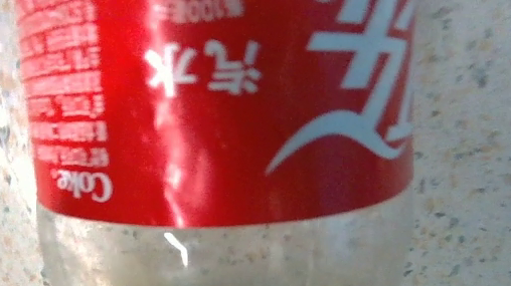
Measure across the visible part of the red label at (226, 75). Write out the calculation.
True size ≈ 6.6 cm
Edges: (22, 75), (407, 75)
Apparent size = 407 - 22 = 385 px
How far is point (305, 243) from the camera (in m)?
0.062
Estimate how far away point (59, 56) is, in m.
0.060
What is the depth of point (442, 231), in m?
0.114
